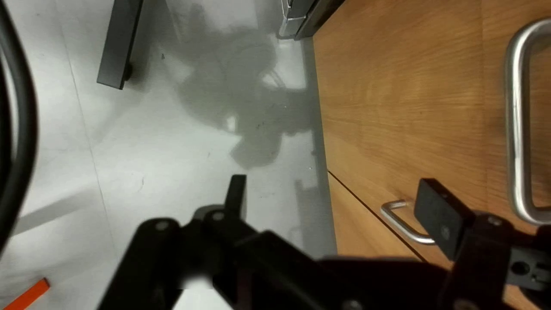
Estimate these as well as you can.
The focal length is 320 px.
Tell me the distance from the viewpoint to point 499,171. Answer in a sentence.
From the look of it, point 499,171 is 226 mm from the camera.
Looking at this photo, what's the depth of the large metal handle near 516,125? Answer in a sentence.
Relative to the camera, the large metal handle near 516,125 sits at a depth of 160 mm.
Could you estimate how far point 215,217 is from the camera? Answer in a sentence.
Looking through the camera, point 215,217 is about 113 mm away.
Find the distance between point 81,66 and the camera. Answer in a sentence.
The z-distance from the camera to point 81,66 is 913 mm.
Between the large metal handle near 516,125 and point 321,237, how far is it? Answer in a sentence.
The vector from point 321,237 to the large metal handle near 516,125 has a length of 919 mm.
How far back from the lens is point 227,59? Answer in a sentence.
The camera is separated from point 227,59 by 921 mm.
